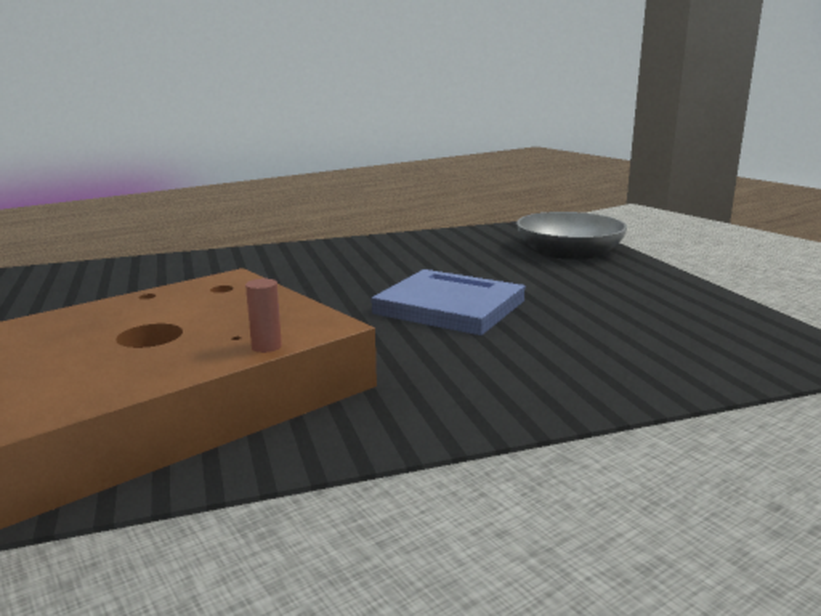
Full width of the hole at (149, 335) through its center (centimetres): 3.3
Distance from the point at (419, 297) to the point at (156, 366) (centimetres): 20.4
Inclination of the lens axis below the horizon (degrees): 20
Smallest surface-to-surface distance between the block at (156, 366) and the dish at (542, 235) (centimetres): 25.2
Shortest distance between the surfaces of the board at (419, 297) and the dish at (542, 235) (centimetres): 10.0
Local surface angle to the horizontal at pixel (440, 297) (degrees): 0
